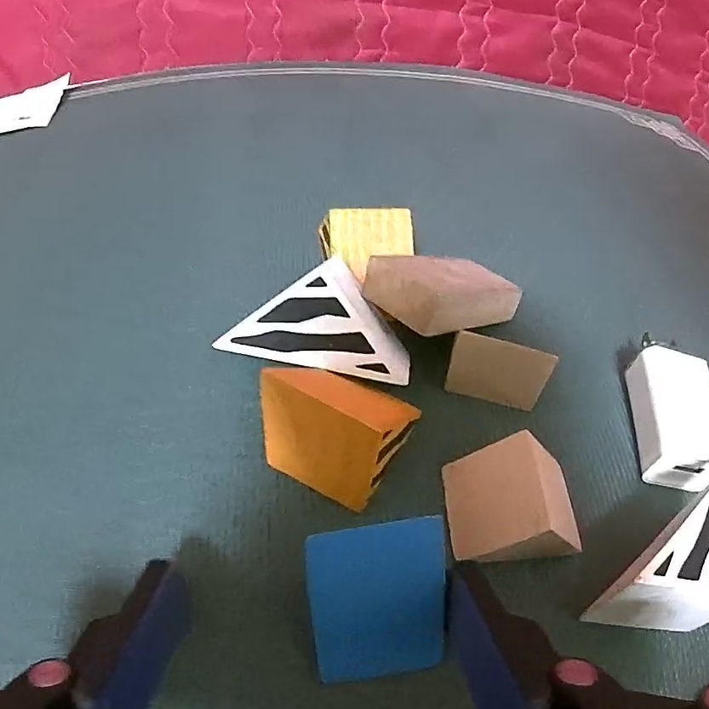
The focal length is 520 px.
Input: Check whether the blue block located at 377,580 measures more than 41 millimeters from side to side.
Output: No.
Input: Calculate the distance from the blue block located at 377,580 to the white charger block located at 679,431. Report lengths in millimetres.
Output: 109
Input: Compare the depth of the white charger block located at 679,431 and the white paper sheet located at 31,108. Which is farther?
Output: white paper sheet
